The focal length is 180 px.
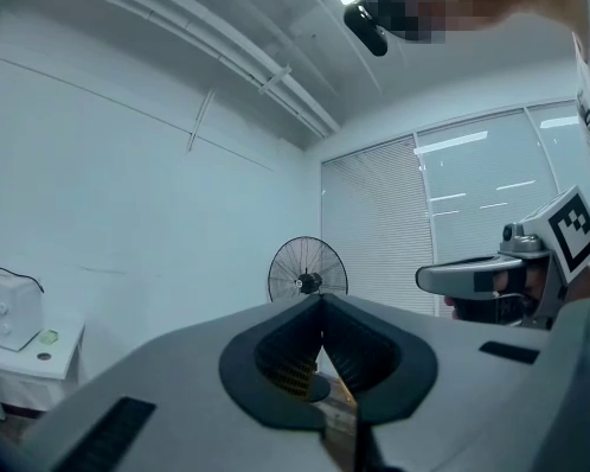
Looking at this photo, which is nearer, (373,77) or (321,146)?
(373,77)

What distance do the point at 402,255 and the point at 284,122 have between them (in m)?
2.17

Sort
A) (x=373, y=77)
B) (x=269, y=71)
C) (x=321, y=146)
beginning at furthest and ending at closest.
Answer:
1. (x=321, y=146)
2. (x=373, y=77)
3. (x=269, y=71)

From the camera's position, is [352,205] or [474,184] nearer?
[474,184]

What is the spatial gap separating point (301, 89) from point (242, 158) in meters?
0.91

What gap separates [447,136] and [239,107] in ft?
7.08

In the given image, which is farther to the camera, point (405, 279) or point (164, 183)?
point (405, 279)

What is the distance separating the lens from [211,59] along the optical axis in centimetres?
132.2

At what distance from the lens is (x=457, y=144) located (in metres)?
1.06

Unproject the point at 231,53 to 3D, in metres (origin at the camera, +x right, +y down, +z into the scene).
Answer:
(-0.598, -1.467, 1.022)

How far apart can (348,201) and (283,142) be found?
1.13 m

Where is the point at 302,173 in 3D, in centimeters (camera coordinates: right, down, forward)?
(9.2, -83.8, 231.5)

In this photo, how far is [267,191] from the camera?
6.182 feet

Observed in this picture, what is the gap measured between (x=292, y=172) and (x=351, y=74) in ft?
5.72

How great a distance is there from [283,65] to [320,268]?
2570mm

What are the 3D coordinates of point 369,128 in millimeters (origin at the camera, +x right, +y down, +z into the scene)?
(828, -1224, 1698)

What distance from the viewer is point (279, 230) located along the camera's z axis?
6.451ft

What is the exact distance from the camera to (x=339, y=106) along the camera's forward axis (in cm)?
201.3

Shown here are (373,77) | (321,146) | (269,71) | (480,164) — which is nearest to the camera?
(480,164)

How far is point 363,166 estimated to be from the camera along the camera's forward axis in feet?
5.66

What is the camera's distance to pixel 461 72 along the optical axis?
0.92 metres

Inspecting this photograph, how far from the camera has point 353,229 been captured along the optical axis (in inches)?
69.10

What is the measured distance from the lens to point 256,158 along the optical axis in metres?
1.80
